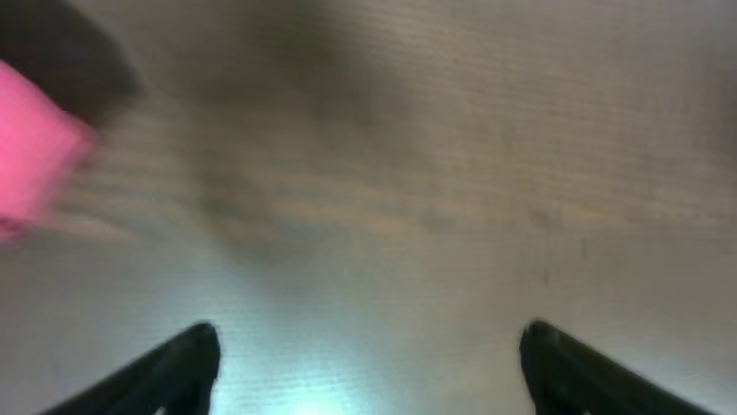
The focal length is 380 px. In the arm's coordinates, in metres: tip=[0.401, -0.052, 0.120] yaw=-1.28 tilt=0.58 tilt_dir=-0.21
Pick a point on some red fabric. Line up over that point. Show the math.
Red fabric: at (44, 136)
Going straight down, the gripper lands at: (303, 274)
Offset right in the picture ≈ -0.098 m
Offset up in the picture ≈ 0.060 m
Picture right, in the arm's axes = (cos(yaw), sin(yaw)) = (cos(-1.28), sin(-1.28)) = (0.287, -0.958)
Picture up, in the arm's axes = (-sin(yaw), cos(yaw)) = (0.958, 0.287)
Move = offset right · picture right + offset up · picture up = -0.098 · (0.287, -0.958) + 0.060 · (0.958, 0.287) = (0.029, 0.111) m
Target = tip + move = (0.401, -0.052) + (0.029, 0.111) = (0.430, 0.059) m
Length of the move = √(0.029² + 0.111²) = 0.115 m
Lined up to begin with (within 0.02 m)? 0.115 ≥ 0.02, so no
